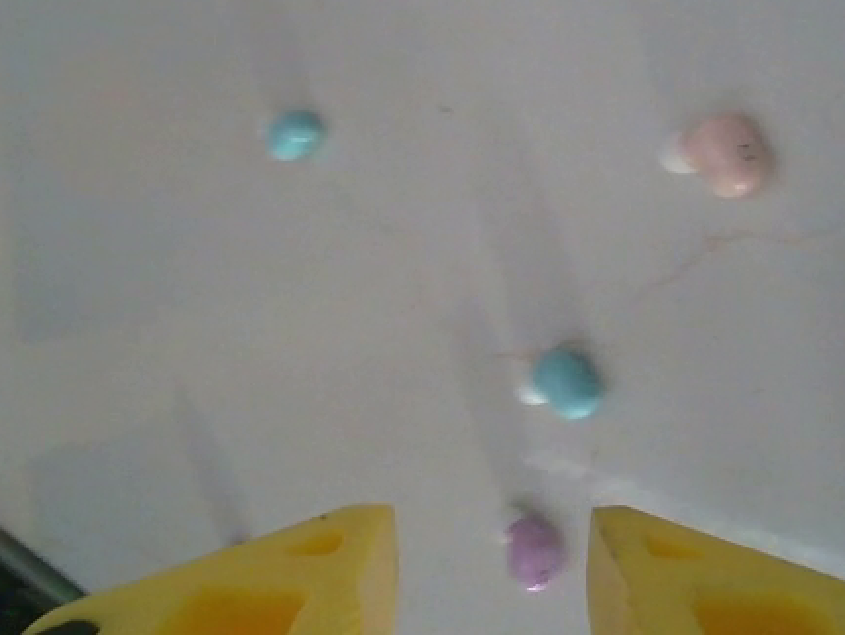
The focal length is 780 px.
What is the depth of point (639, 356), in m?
0.223
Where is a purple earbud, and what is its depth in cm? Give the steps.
Location: (533, 549)
Endpoints: (508, 524), (557, 573)
Span in the image = √((557 - 508)² + (573 - 524)²) = 69 px
Actual span ≈ 2.2 cm
Distance = focal length × actual span / span in the image = 780 × 2.2 / 69 = 24.9 cm
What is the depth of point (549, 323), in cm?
24.1
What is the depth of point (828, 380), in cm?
19.3
